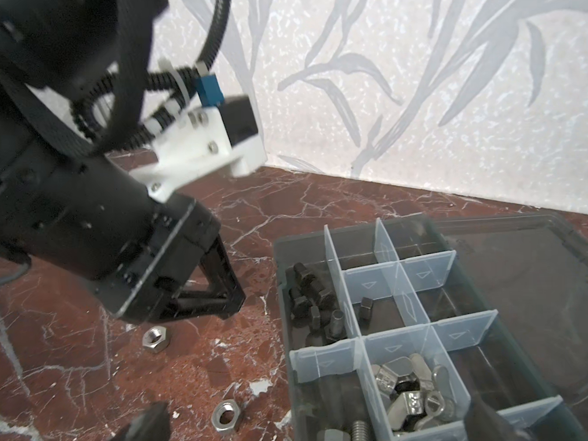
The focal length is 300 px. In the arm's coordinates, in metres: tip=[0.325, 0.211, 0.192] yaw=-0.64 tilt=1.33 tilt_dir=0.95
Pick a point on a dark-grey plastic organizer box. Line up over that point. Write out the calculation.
Dark-grey plastic organizer box: pixel (500, 296)
Spot straight below the gripper: below the image
Gap right in the image ≈ 0.204 m
Gap up in the image ≈ 0.183 m
Image right, in the arm's axes = (cos(yaw), sin(yaw)) = (cos(-0.64), sin(-0.64)) = (0.802, -0.597)
Image up, in the arm's axes = (-sin(yaw), cos(yaw)) = (0.597, 0.802)
Move = gap right * image right + gap up * image up = 0.204 * (0.802, -0.597) + 0.183 * (0.597, 0.802) = (0.273, 0.025) m
New position = tip + move = (0.325, 0.211) + (0.273, 0.025) = (0.598, 0.236) m
Length of the move = sqrt(0.273^2 + 0.025^2) = 0.274 m
Already lined up (within 0.02 m)? 0.274 >= 0.02, so no
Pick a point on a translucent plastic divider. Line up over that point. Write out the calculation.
Translucent plastic divider: pixel (427, 269)
Spot straight below the gripper: below the image
Gap right in the image ≈ 0.117 m
Gap up in the image ≈ 0.193 m
Image right, in the arm's axes = (cos(yaw), sin(yaw)) = (cos(-0.64), sin(-0.64)) = (0.802, -0.597)
Image up, in the arm's axes = (-sin(yaw), cos(yaw)) = (0.597, 0.802)
Move = gap right * image right + gap up * image up = 0.117 * (0.802, -0.597) + 0.193 * (0.597, 0.802) = (0.209, 0.085) m
New position = tip + move = (0.325, 0.211) + (0.209, 0.085) = (0.534, 0.296) m
Length of the move = sqrt(0.209^2 + 0.085^2) = 0.226 m
Already lined up (within 0.02 m)? 0.226 >= 0.02, so no
